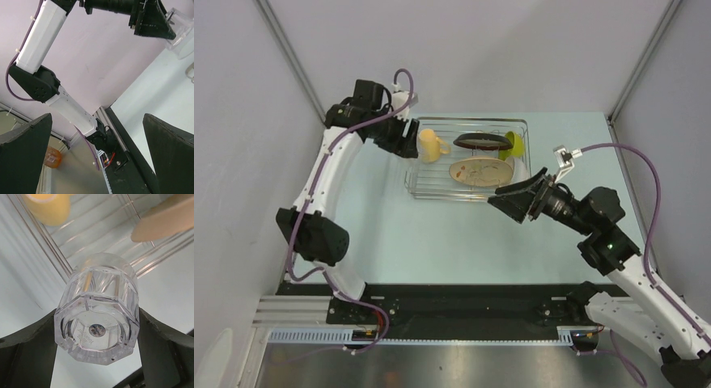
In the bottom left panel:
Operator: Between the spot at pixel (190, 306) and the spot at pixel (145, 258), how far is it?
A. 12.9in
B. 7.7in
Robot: B. 7.7in
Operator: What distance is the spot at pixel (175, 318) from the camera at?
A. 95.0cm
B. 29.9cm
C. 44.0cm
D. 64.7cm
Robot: C. 44.0cm
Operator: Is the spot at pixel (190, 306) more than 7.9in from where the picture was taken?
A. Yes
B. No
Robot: A. Yes
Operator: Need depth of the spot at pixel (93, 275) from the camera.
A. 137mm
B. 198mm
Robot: A. 137mm
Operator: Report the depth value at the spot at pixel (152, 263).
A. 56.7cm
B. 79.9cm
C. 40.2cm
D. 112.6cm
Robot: C. 40.2cm
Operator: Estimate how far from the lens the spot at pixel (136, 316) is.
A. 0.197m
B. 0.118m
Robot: B. 0.118m
